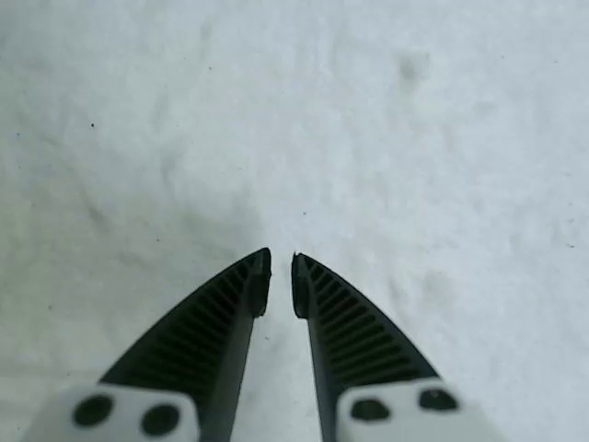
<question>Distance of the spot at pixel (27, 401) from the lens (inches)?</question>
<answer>6.0 inches.</answer>
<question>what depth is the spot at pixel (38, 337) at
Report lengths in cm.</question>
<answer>15.2 centimeters.</answer>
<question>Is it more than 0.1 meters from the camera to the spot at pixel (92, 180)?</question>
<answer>Yep.</answer>
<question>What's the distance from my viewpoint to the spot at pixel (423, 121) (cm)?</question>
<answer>16.0 centimeters.</answer>
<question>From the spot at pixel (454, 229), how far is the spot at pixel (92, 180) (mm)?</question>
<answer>137 millimeters.</answer>
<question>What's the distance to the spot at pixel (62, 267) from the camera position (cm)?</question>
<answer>15.2 centimeters.</answer>
